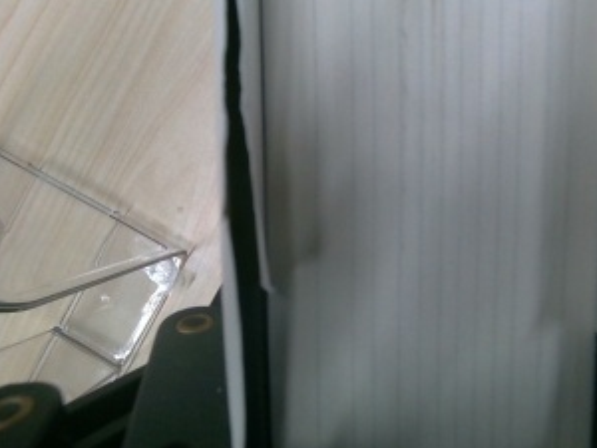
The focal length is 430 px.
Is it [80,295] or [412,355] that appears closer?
[412,355]

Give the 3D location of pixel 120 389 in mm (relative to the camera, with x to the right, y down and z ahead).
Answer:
(-27, 25, 69)

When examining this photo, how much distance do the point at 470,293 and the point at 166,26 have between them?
0.25 meters

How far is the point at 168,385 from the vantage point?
6.4 centimetres

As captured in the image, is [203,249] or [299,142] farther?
[203,249]

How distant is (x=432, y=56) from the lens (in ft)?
0.18

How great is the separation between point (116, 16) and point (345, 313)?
255 mm

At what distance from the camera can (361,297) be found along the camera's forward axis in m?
0.06

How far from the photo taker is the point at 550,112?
0.180 ft

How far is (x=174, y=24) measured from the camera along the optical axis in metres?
0.25

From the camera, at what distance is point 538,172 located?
0.06 meters

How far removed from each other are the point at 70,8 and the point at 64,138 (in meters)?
0.07

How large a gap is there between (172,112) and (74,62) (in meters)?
0.06

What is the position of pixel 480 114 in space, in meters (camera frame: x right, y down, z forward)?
(0.024, -0.015, 0.056)

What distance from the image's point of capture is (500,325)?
0.192 ft

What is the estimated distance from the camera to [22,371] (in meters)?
0.27

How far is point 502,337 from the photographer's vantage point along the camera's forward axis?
0.06 meters

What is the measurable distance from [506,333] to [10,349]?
0.983 ft

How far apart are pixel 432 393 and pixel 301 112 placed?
0.04 m

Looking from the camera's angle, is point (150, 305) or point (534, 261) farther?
point (150, 305)

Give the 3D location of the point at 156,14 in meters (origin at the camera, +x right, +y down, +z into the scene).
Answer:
(-0.079, -0.117, 0.250)
